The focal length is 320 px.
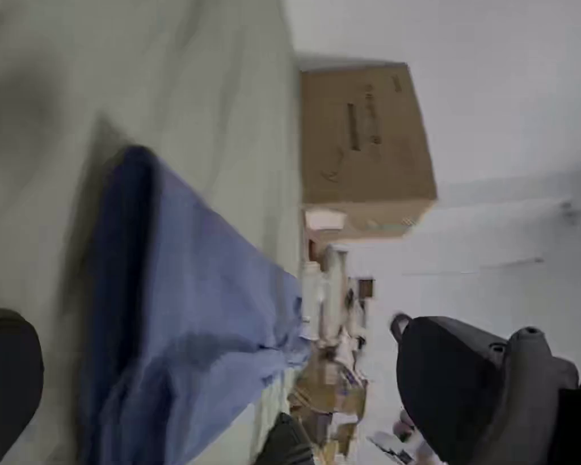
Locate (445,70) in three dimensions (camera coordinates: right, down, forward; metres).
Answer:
(0.724, -0.669, 1.228)

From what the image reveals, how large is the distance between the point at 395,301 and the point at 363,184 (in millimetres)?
2810

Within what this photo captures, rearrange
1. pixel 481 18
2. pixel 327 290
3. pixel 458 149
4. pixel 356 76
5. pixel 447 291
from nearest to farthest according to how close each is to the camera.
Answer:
1. pixel 481 18
2. pixel 356 76
3. pixel 327 290
4. pixel 458 149
5. pixel 447 291

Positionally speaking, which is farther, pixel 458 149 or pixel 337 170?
pixel 458 149

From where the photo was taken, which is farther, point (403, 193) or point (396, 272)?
point (396, 272)

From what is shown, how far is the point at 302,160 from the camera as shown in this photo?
1168 millimetres

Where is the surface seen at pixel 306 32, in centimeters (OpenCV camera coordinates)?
(8.7, -73.0, 104.3)

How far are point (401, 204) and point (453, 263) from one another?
2905mm

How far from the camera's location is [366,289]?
11.109 feet

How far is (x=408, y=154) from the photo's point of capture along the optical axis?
1.134 metres

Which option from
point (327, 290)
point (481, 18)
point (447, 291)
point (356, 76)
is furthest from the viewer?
point (447, 291)

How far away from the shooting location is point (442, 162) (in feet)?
6.981

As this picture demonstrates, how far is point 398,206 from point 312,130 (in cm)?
43.1

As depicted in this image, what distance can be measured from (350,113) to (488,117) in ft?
3.219

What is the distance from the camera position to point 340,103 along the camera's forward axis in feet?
3.999

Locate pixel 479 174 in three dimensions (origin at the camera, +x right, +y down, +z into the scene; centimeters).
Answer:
(152.3, -38.3, 231.6)

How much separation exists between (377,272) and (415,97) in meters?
2.629

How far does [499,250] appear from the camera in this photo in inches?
138.31

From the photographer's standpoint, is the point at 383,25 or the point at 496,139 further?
the point at 496,139

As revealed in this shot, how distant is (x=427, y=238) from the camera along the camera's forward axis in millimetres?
3608

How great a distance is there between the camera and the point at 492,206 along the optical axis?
2704 millimetres

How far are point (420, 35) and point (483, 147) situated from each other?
1.175m

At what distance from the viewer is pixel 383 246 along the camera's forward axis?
361.8 cm
